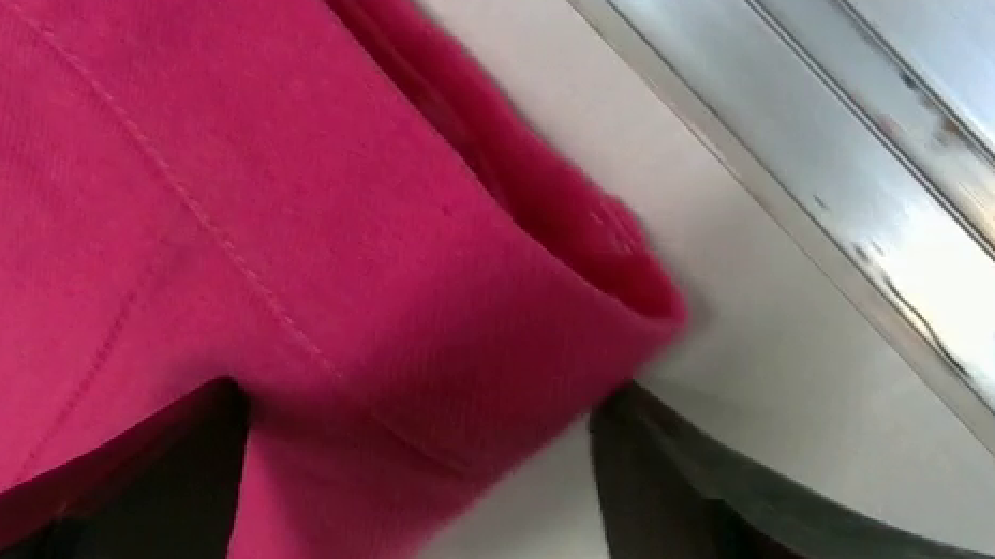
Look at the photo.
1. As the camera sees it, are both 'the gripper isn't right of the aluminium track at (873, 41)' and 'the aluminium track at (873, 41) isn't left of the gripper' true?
yes
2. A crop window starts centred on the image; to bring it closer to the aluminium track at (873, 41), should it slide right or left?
right
